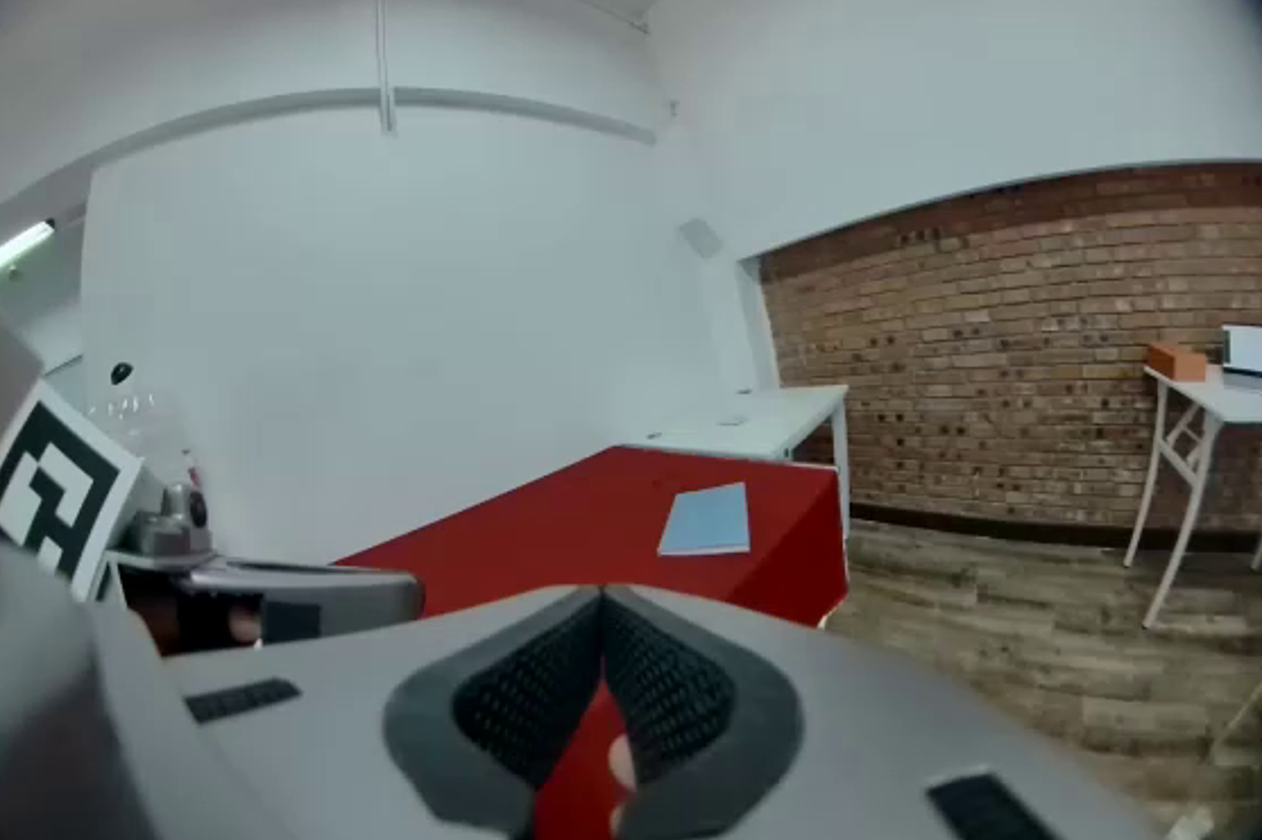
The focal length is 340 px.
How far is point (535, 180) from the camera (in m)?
1.138
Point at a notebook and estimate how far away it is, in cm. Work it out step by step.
Location: (708, 517)
Opposite edges: (667, 522), (749, 517)
Apparent size = sqrt((749 - 667)^2 + (522 - 517)^2) = 82 px
Physical size: about 15.2 cm
Depth = focal length * physical size / apparent size = 340 * 15.2 / 82 = 63.0 cm
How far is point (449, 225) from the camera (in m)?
0.968
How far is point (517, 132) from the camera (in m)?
1.093
